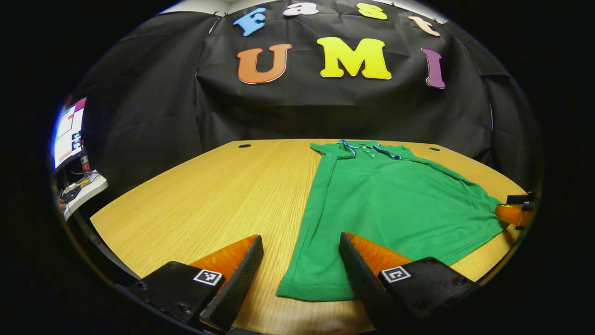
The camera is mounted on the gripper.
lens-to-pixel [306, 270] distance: 0.109 m
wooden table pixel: [209, 195]
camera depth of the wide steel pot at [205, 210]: not in frame
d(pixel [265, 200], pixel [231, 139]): 0.708 m
